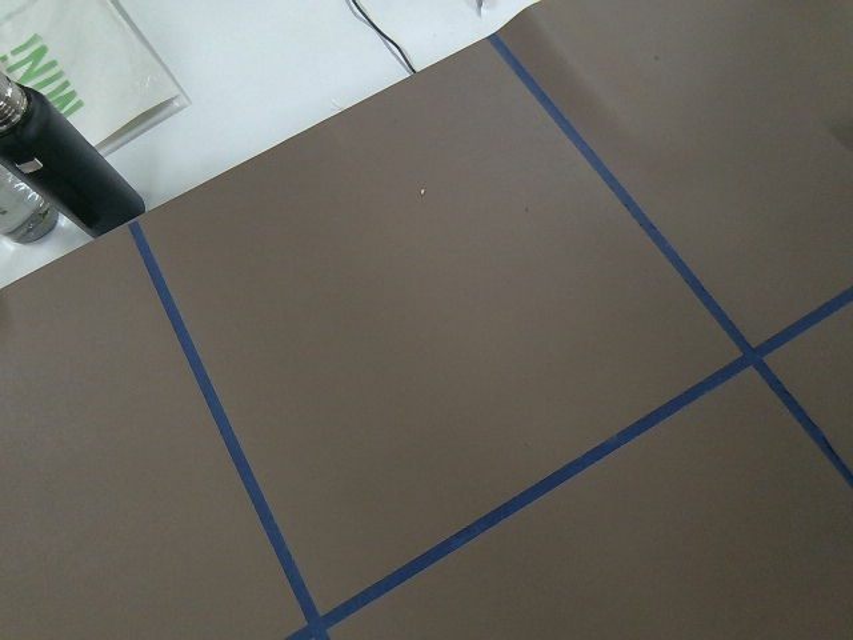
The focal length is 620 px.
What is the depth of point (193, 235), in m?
0.577
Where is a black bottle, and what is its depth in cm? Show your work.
Location: (43, 147)
Edge pixels: (29, 183), (80, 134)
Span in pixels = sqrt((80 - 29)^2 + (183 - 134)^2) = 71 px
Actual span ≈ 6.5 cm
Distance = focal length * actual span / span in pixels = 620 * 6.5 / 71 = 56.8 cm
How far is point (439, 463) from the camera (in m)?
0.490
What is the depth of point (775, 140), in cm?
56.8
